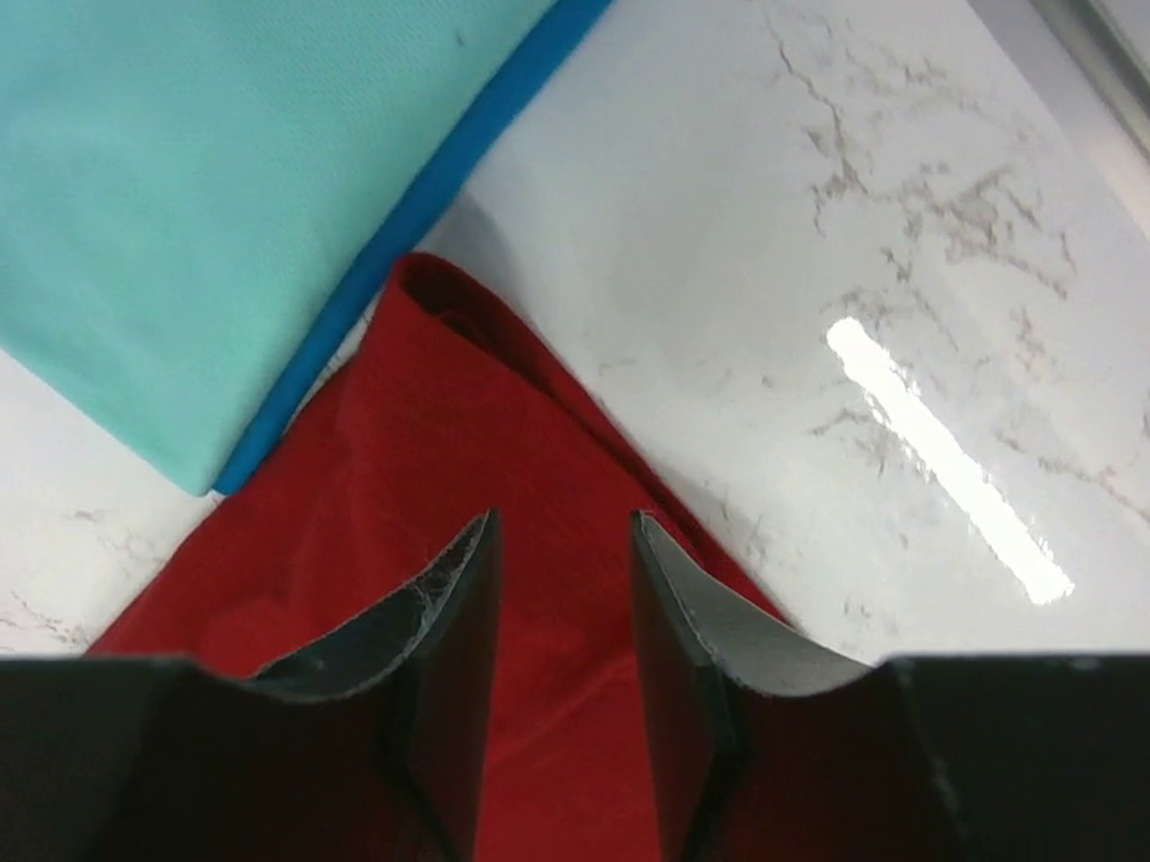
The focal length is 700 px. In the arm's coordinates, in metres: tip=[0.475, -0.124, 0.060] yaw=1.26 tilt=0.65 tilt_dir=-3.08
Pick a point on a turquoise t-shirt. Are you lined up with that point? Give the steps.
Turquoise t-shirt: at (205, 153)
Going straight down, the gripper lands at: (604, 471)
Offset right in the image ~ -0.083 m
Offset up in the image ~ 0.078 m
Image right, in the arm's axes = (cos(yaw), sin(yaw)) = (cos(1.26), sin(1.26)) = (0.306, 0.952)
Image up, in the arm's axes = (-sin(yaw), cos(yaw)) = (-0.952, 0.306)
Move = offset right * image right + offset up * image up = -0.083 * (0.306, 0.952) + 0.078 * (-0.952, 0.306) = (-0.100, -0.055) m
Target = tip + move = (0.475, -0.124) + (-0.100, -0.055) = (0.375, -0.179) m
Length of the move = sqrt((-0.100)**2 + (-0.055)**2) = 0.114 m
Lined up (within 0.02 m)? 0.114 >= 0.02, so no
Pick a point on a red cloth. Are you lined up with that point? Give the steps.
Red cloth: at (453, 421)
Going straight down, the gripper lands at: (604, 471)
Offset right in the image ~ -0.037 m
Offset up in the image ~ 0.014 m
Image right, in the arm's axes = (cos(yaw), sin(yaw)) = (cos(1.26), sin(1.26)) = (0.306, 0.952)
Image up, in the arm's axes = (-sin(yaw), cos(yaw)) = (-0.952, 0.306)
Move = offset right * image right + offset up * image up = -0.037 * (0.306, 0.952) + 0.014 * (-0.952, 0.306) = (-0.025, -0.031) m
Target = tip + move = (0.475, -0.124) + (-0.025, -0.031) = (0.450, -0.155) m
Length of the move = sqrt((-0.025)**2 + (-0.031)**2) = 0.040 m
Lined up (within 0.02 m)? 0.040 >= 0.02, so no
